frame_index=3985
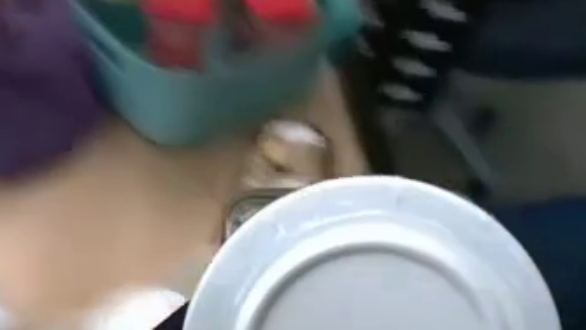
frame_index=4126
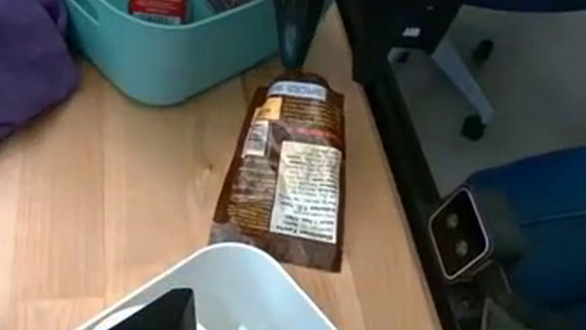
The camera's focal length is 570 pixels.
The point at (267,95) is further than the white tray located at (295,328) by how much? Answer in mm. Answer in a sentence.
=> The distance from the camera to the point at (267,95) minus the distance to the white tray located at (295,328) comes out to 136 mm.
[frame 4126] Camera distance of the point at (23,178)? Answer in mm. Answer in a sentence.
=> Along the camera's viewing axis, the point at (23,178) is 327 mm out.
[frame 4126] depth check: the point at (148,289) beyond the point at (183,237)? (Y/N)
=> N.
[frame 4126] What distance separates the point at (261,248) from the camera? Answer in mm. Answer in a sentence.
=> The distance between the lens and the point at (261,248) is 335 mm.
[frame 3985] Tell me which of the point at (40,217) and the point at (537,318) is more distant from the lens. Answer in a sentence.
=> Of the point at (40,217) and the point at (537,318), the more remote from the camera is the point at (40,217).
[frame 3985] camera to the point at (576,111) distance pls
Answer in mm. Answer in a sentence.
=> The camera sees the point at (576,111) at a depth of 2162 mm.
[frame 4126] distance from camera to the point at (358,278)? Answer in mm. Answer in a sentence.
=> The photo places the point at (358,278) at a depth of 341 mm.
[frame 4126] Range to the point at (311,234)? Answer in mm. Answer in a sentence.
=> The point at (311,234) appears at a camera distance of 344 mm.
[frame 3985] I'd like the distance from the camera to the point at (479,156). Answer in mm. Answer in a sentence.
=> The point at (479,156) sits 1775 mm from the camera.
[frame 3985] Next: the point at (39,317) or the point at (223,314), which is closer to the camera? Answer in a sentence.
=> Between the point at (39,317) and the point at (223,314), the one closer to the camera is the point at (223,314).
